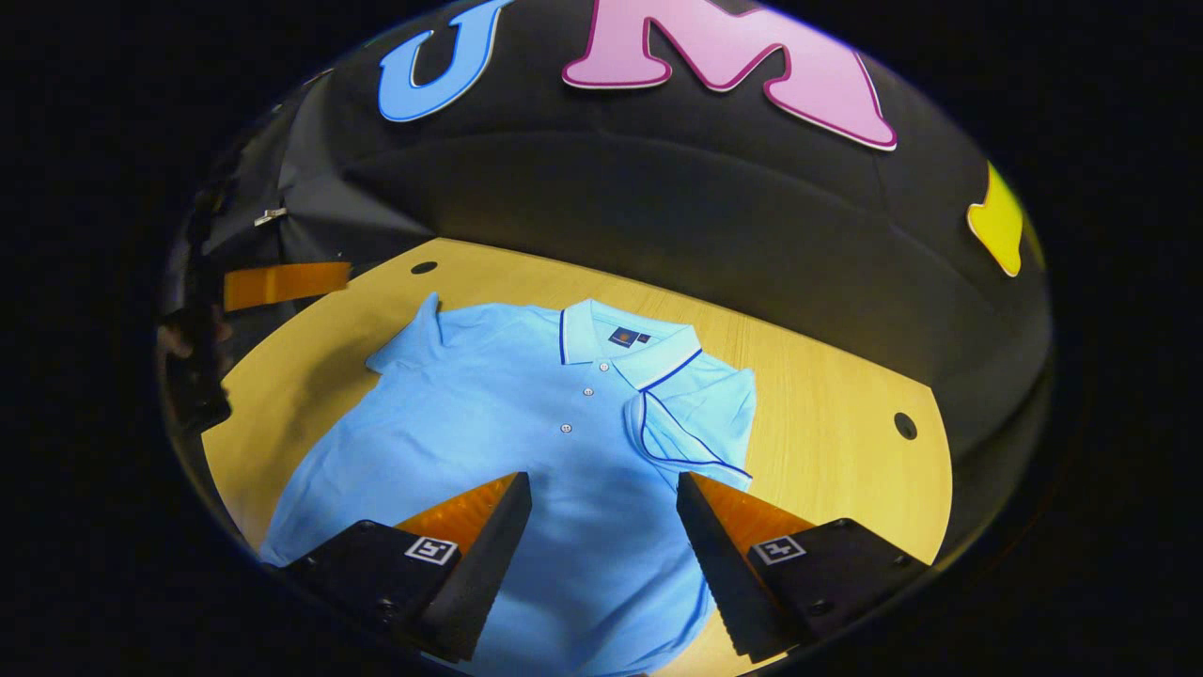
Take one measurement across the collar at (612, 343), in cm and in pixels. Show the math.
Actual size ≈ 14.8 cm
Endpoints: (560, 330), (687, 363)
Apparent size = √((687 − 560)² + (363 − 330)²) = 131 px
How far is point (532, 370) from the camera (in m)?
0.293
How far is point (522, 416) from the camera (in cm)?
24.1
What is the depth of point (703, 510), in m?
0.102
